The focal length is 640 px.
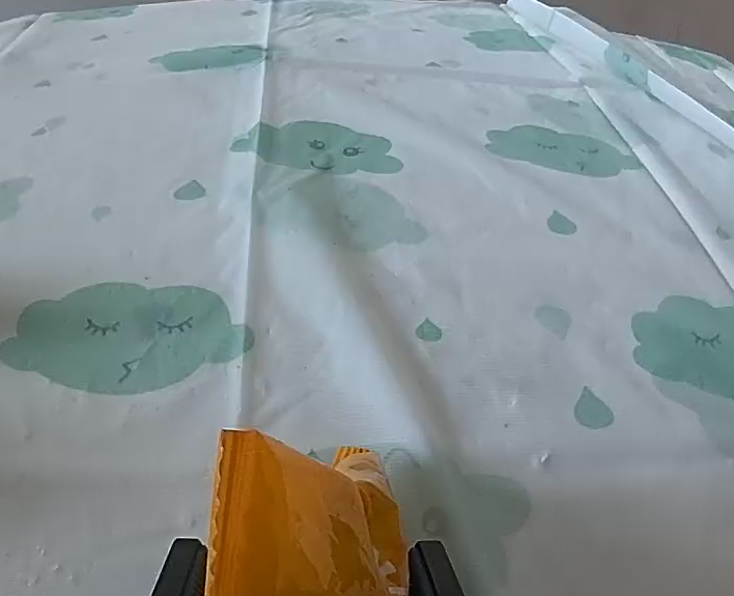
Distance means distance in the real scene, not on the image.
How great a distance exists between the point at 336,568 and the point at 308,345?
89 millimetres

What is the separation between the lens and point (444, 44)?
364mm

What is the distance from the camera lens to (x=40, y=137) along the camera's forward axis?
0.26 m

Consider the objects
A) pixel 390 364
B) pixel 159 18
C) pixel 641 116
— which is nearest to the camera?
pixel 390 364

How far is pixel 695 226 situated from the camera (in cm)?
23.9

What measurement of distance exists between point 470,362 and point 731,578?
9.0cm

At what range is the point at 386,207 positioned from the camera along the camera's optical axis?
22.2 centimetres

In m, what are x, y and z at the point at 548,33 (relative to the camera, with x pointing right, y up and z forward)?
(0.127, 0.185, 0.404)

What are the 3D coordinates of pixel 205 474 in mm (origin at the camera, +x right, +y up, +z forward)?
(-36, -40, 138)

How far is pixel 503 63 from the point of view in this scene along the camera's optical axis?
0.35 meters

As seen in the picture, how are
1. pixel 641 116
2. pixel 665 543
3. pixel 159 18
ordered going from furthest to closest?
pixel 159 18
pixel 641 116
pixel 665 543

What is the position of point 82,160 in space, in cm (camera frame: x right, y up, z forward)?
(-11.5, 6.0, 24.1)

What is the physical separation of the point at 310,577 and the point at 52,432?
9.3 cm

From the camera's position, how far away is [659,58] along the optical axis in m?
0.41

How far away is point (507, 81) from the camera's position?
32.7cm

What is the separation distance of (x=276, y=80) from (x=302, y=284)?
15.7 centimetres

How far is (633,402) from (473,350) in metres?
0.05

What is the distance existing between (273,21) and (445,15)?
0.396ft

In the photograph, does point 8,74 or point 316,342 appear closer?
point 316,342

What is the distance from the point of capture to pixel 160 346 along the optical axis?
0.17 metres

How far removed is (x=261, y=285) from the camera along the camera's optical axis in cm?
18.7

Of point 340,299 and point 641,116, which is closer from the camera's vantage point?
point 340,299

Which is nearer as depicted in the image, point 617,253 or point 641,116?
point 617,253
